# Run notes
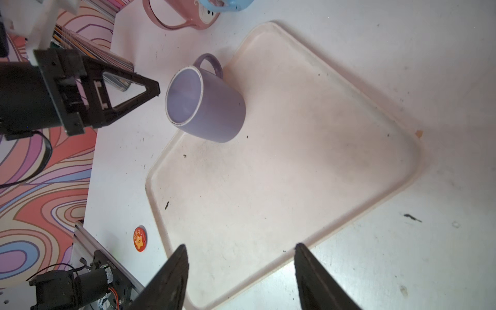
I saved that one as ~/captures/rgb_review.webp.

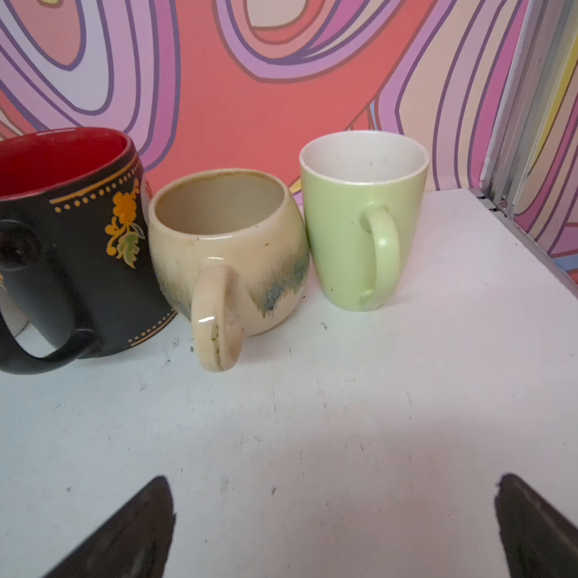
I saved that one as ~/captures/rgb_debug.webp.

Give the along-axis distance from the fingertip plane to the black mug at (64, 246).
The forward offset of the black mug at (64, 246) from the gripper's fingertips along the gripper's axis is 11.5 cm.

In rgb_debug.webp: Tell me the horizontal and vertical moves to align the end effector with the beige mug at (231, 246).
To center the beige mug at (231, 246) on the tool axis, the gripper moves 4.9 cm left and 3.1 cm up.

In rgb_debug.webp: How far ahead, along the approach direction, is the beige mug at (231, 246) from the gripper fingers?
The beige mug at (231, 246) lies ahead of the gripper tips, along the gripper axis, by 11.2 cm.

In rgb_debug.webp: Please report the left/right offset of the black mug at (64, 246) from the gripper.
Taken left-right from the claw, the black mug at (64, 246) is located 14.0 cm left.

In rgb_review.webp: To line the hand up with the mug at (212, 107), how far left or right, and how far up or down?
To center the mug at (212, 107) on the tool axis, the gripper moves 2.9 cm left and 4.0 cm up.

